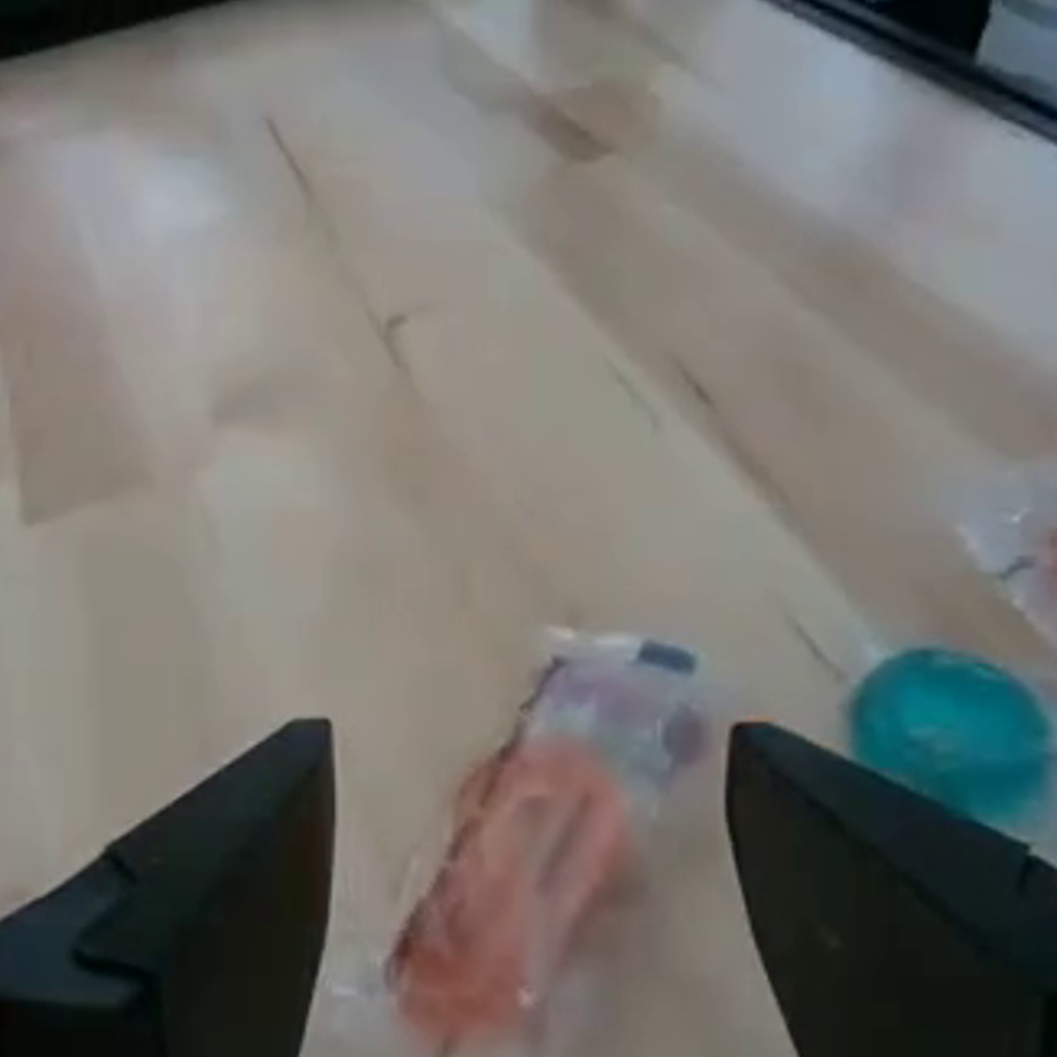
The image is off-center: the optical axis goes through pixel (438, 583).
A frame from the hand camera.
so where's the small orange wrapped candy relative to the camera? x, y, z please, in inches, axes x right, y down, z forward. (0.4, 1.6, 5.9)
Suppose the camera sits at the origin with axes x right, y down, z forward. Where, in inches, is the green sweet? (2.8, 0.8, 5.8)
